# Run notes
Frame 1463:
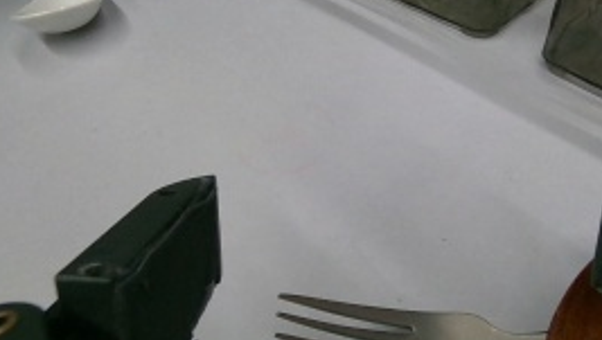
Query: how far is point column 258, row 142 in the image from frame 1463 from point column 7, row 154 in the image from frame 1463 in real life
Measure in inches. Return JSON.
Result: {"value_in": 4.1}
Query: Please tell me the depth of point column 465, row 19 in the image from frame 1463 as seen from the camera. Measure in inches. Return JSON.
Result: {"value_in": 8.6}
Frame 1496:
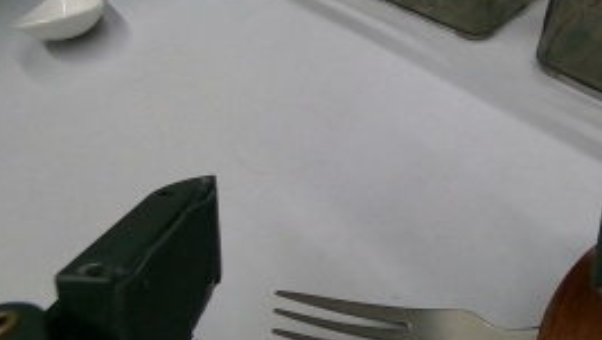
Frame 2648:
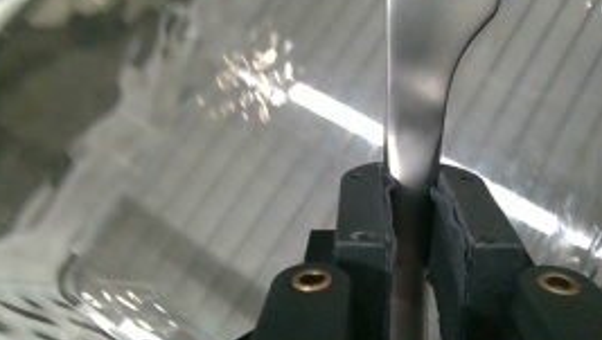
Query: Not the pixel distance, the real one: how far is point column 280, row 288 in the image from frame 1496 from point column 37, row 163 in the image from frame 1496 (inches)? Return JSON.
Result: {"value_in": 4.9}
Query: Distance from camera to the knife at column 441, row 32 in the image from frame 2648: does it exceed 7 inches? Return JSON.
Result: {"value": false}
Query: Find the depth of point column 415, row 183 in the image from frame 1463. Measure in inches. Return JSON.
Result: {"value_in": 6.7}
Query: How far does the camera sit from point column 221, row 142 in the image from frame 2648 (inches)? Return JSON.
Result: {"value_in": 7.2}
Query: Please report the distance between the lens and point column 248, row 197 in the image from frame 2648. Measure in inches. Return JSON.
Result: {"value_in": 6.9}
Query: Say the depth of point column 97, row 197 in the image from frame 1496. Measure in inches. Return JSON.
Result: {"value_in": 7.7}
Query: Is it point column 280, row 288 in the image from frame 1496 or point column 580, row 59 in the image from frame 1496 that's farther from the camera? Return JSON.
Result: {"value": "point column 580, row 59 in the image from frame 1496"}
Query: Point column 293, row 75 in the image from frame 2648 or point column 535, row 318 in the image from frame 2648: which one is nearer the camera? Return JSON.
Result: {"value": "point column 535, row 318 in the image from frame 2648"}
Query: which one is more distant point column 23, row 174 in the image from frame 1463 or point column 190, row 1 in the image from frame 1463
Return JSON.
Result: {"value": "point column 190, row 1 in the image from frame 1463"}
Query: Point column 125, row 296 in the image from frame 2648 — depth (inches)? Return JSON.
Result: {"value_in": 6.9}
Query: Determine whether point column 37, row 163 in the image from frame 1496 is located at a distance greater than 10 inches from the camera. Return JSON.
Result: {"value": false}
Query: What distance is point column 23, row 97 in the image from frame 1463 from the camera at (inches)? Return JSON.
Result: {"value_in": 9.5}
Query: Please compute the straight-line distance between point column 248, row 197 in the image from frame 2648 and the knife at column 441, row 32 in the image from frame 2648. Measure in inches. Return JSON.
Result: {"value_in": 4.1}
